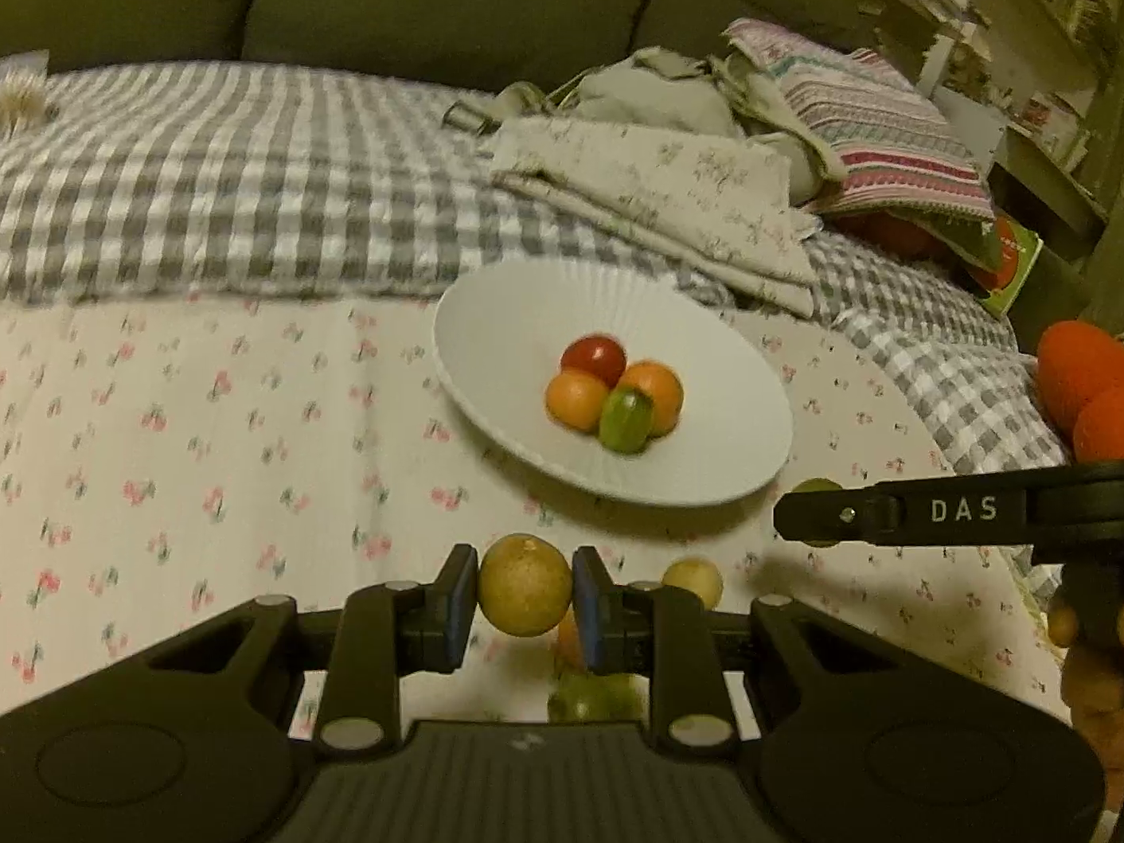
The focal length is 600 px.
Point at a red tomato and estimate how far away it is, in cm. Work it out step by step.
Location: (594, 357)
Endpoints: (570, 345), (625, 367)
Apparent span = sqrt((625 - 570)^2 + (367 - 345)^2) = 59 px
Real span: about 3.4 cm
Depth = focal length * real span / apparent span = 600 * 3.4 / 59 = 34.6 cm
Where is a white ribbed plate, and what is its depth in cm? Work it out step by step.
Location: (725, 458)
Endpoints: (435, 313), (789, 452)
Apparent span = sqrt((789 - 435)^2 + (452 - 313)^2) = 380 px
Real span: about 20.8 cm
Depth = focal length * real span / apparent span = 600 * 20.8 / 380 = 32.8 cm
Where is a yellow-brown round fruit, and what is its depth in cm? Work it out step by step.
Location: (524, 586)
Endpoints: (525, 534), (525, 638)
Apparent span = 638 - 534 = 104 px
Real span: about 2.7 cm
Depth = focal length * real span / apparent span = 600 * 2.7 / 104 = 15.6 cm
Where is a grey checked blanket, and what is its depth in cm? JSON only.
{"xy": [176, 180], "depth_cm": 33.1}
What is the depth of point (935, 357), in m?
0.420
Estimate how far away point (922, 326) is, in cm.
55.9
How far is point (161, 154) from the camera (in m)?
0.339
